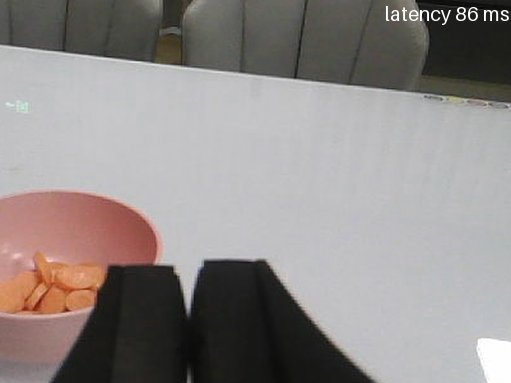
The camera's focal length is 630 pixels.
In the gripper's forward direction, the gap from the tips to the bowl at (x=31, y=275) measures twenty-six centimetres.
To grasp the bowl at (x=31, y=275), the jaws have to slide left.
